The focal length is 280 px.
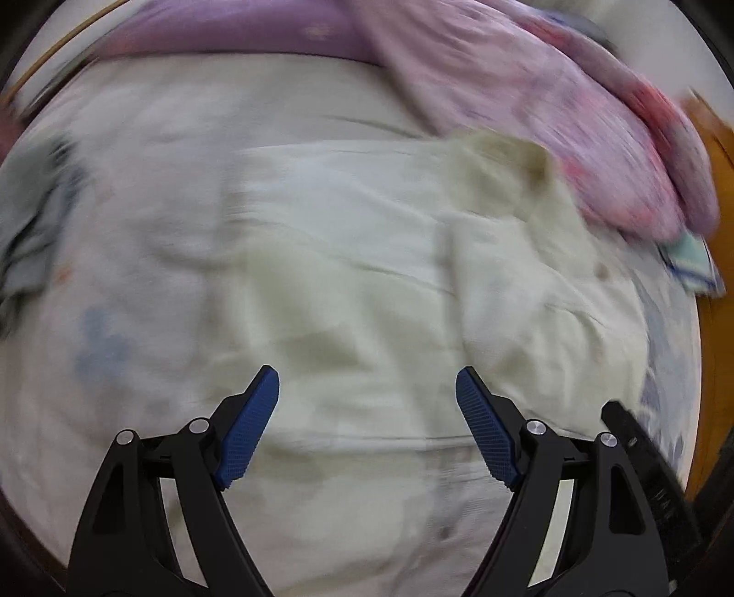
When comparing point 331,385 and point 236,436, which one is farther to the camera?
point 331,385

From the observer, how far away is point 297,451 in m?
0.19

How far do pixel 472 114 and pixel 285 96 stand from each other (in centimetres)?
25.1

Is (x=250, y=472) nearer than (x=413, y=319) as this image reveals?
Yes

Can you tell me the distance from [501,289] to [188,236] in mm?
311

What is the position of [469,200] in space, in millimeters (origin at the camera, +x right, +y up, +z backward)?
(115, 108, -294)

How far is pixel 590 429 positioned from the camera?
239mm

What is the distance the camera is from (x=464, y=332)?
0.801ft

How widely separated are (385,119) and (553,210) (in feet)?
0.84

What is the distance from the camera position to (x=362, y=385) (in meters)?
0.21

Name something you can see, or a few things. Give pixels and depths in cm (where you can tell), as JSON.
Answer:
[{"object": "cream-white jacket", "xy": [367, 276], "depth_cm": 24.1}, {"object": "grey cloth", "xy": [32, 239]}]

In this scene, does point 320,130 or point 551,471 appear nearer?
point 551,471

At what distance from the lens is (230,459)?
0.07 meters

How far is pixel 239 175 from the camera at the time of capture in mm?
244

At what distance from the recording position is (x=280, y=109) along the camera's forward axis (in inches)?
11.11

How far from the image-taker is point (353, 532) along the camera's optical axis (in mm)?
171

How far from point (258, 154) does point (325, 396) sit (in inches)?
9.75

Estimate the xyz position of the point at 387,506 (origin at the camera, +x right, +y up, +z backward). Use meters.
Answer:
(0.016, -0.173, -0.184)
